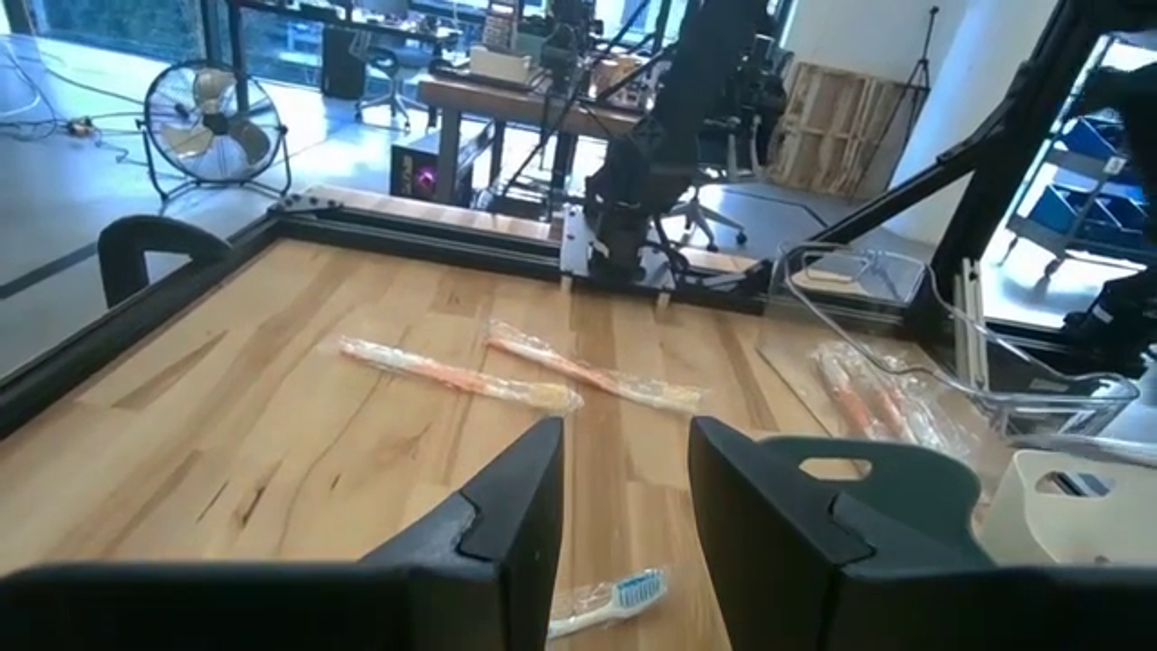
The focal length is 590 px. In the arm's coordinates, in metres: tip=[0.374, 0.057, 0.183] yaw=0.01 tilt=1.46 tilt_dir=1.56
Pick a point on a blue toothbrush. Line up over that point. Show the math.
Blue toothbrush: pixel (608, 597)
Spot straight below the gripper: below the image
Offset right in the image ~ 0.032 m
Offset up in the image ~ 0.122 m
Image right, in the arm's axes = (cos(yaw), sin(yaw)) = (cos(0.01), sin(0.01)) = (1.000, 0.010)
Image up, in the arm's axes = (-sin(yaw), cos(yaw)) = (-0.010, 1.000)
Move = offset right * image right + offset up * image up = 0.032 * (1.000, 0.010) + 0.122 * (-0.010, 1.000) = (0.031, 0.122) m
Goal = tip + move = (0.374, 0.057) + (0.031, 0.122) = (0.405, 0.179) m
Length of the move = sqrt(0.031**2 + 0.122**2) = 0.126 m
Lined up before moving (within 0.02 m)? 0.126 >= 0.02, so no
